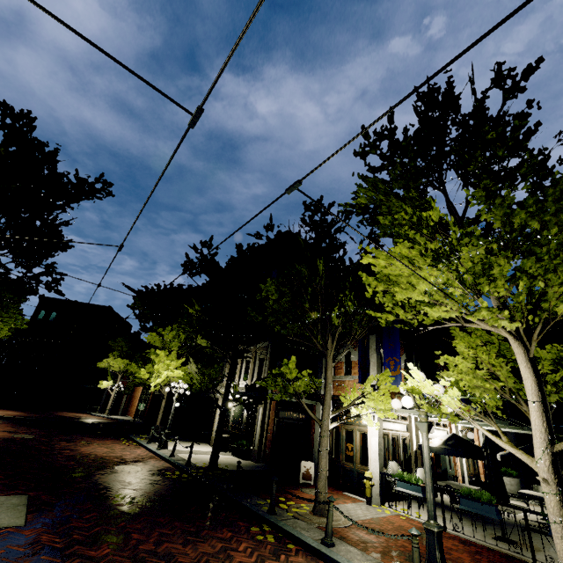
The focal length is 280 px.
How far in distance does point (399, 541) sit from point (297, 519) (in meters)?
2.51

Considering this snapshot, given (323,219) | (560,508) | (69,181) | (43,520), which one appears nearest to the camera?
(560,508)

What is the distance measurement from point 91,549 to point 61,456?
879 centimetres

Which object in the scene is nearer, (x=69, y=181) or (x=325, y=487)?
(x=325, y=487)

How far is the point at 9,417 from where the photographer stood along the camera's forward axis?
20969 mm

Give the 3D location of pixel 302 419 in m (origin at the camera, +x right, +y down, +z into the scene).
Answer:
(1.04, 6.91, 14.13)

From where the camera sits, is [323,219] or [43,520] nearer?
[43,520]

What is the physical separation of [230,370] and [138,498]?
5.94 m

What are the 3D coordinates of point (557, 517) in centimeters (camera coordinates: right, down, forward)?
(430, 368, 439)

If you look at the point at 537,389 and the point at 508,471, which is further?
the point at 508,471

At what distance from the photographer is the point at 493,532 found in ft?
27.6

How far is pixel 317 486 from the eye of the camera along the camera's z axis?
8188 millimetres

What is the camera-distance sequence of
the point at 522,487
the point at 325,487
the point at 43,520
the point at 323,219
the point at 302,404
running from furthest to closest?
the point at 522,487 → the point at 323,219 → the point at 302,404 → the point at 325,487 → the point at 43,520

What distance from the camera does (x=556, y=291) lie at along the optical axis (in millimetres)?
4656

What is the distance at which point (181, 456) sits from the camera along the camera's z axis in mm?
13727

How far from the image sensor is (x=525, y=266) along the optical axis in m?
4.54

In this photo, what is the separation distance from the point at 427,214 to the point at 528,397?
147 inches

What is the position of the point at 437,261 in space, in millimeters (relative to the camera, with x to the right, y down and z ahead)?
(2669, -338, 4812)

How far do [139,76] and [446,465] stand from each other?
17.6 m

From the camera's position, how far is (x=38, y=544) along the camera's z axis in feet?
16.1

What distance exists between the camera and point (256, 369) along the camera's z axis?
17.9m

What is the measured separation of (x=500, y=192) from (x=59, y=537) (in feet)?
35.4

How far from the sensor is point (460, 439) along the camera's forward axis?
10992mm
